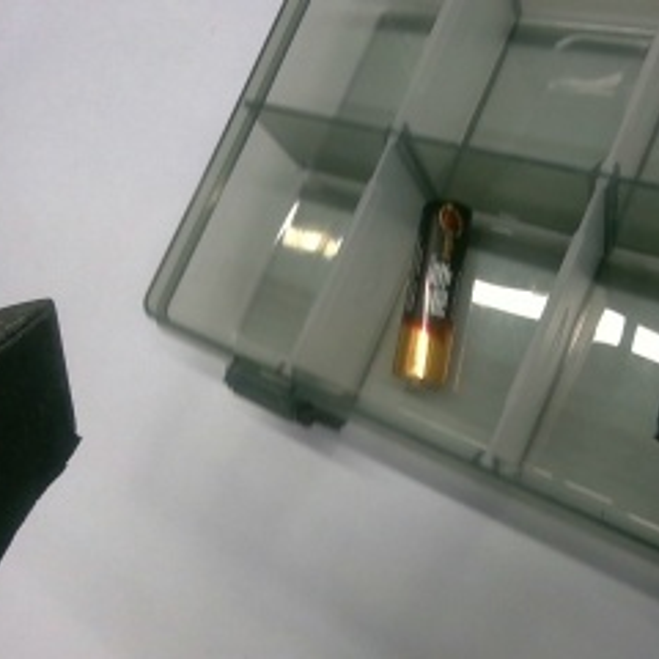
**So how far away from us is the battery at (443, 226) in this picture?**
16 centimetres

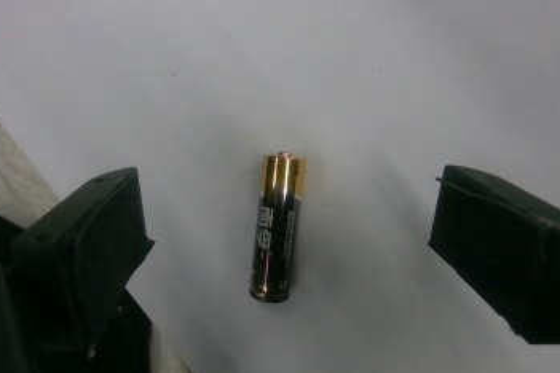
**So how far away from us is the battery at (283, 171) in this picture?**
11 centimetres

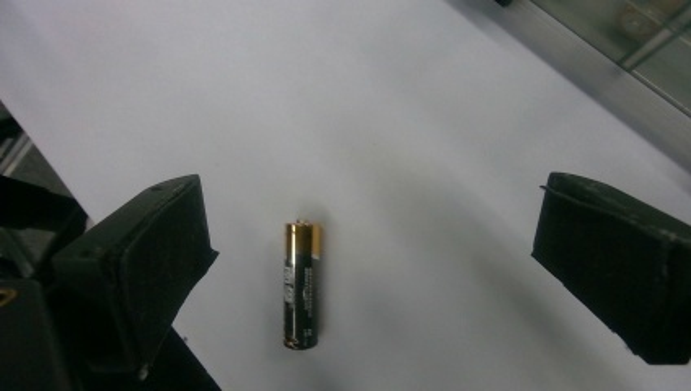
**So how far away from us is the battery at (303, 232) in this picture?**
14 centimetres

